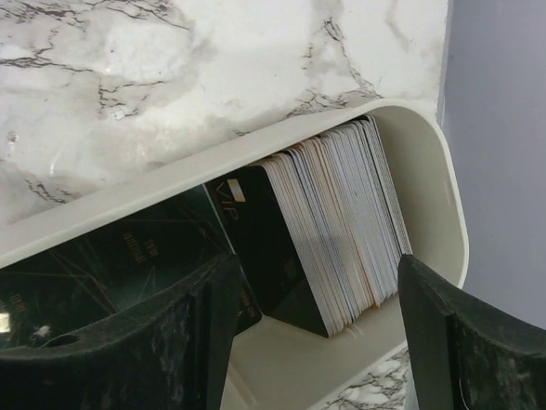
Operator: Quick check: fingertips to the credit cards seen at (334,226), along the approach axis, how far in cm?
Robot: 2.6
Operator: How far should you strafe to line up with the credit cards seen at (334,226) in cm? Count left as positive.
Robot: -0.6
